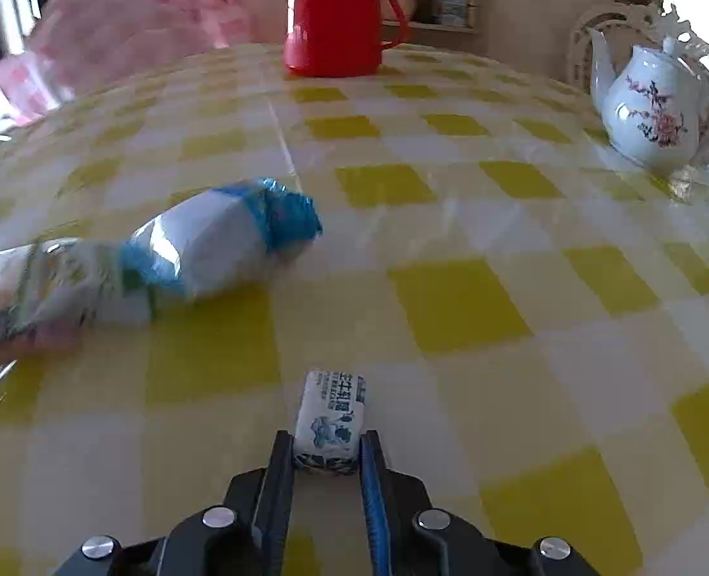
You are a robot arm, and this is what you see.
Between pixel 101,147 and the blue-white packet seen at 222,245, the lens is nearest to the blue-white packet seen at 222,245.
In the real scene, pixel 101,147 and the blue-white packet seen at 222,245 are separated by 304 mm, point to point.
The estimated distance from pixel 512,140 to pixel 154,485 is 376 mm.
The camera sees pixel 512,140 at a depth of 335 mm.
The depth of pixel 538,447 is 124 mm.
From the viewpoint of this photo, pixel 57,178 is 284 mm away.
